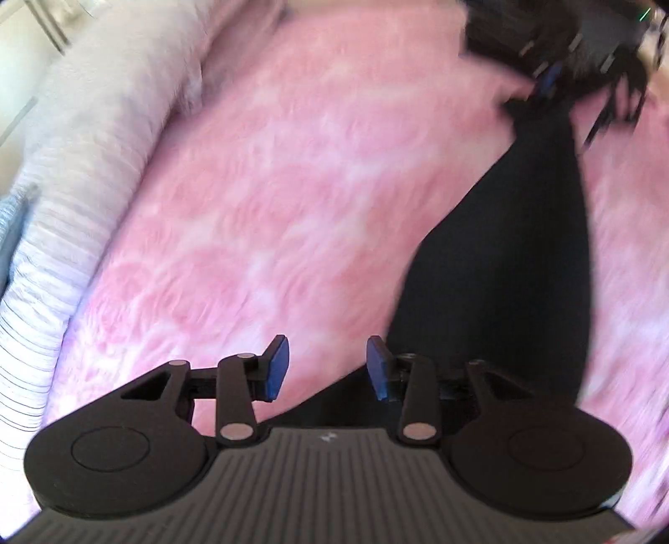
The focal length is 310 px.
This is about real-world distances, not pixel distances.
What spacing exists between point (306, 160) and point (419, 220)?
0.146 meters

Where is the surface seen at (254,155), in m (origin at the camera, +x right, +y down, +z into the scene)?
(-0.094, -0.137, 0.356)

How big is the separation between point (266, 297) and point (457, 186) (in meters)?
0.200

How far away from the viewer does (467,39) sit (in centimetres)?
35.7

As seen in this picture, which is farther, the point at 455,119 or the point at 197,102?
the point at 197,102

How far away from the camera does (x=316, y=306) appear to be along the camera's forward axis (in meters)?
0.245

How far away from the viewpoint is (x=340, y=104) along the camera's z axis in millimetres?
366

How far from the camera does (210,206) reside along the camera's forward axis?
0.332 metres

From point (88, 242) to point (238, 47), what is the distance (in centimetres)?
48.5

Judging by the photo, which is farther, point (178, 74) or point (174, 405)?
point (178, 74)

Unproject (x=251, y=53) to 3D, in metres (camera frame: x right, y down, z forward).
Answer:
(-0.171, -0.459, 0.536)

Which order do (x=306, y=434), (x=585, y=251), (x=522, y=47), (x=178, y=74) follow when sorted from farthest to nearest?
(x=178, y=74) > (x=522, y=47) > (x=585, y=251) > (x=306, y=434)

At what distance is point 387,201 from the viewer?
0.899ft

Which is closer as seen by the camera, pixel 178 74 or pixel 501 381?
pixel 501 381

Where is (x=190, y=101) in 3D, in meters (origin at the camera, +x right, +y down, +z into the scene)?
(-0.247, -0.291, 0.450)

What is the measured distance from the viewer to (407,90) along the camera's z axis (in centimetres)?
34.9

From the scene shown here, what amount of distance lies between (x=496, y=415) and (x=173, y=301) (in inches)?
11.79

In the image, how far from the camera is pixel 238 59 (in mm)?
514

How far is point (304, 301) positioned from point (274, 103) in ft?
1.041

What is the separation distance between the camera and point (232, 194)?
1.088ft

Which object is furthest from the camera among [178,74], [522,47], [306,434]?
[178,74]

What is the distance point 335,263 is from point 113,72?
16.90 inches

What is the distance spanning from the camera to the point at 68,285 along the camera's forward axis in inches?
11.31
